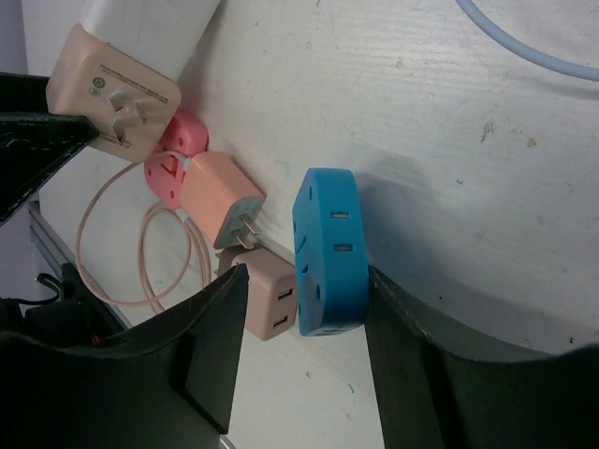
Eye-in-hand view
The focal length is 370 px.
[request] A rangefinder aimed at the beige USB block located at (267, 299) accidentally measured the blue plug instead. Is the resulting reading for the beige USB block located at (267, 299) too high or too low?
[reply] too low
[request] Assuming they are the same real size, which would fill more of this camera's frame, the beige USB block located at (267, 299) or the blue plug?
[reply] the blue plug
